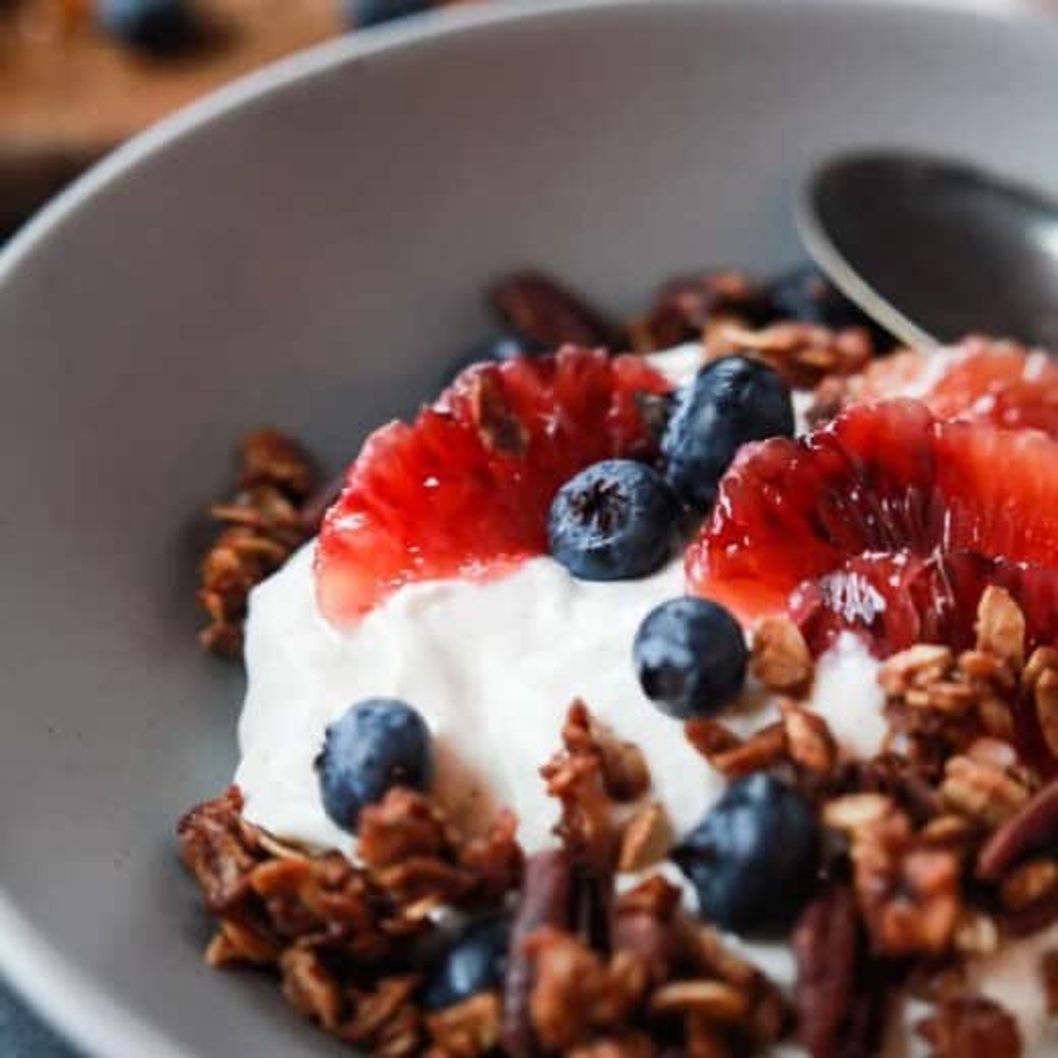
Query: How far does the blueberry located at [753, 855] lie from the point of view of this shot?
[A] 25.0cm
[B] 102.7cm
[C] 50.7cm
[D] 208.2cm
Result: A
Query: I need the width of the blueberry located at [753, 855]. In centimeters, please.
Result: 1.5cm
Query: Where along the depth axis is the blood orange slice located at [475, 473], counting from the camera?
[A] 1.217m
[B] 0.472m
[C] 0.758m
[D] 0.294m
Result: D
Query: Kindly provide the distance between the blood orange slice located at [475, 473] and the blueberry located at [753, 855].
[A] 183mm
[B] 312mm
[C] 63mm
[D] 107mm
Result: C
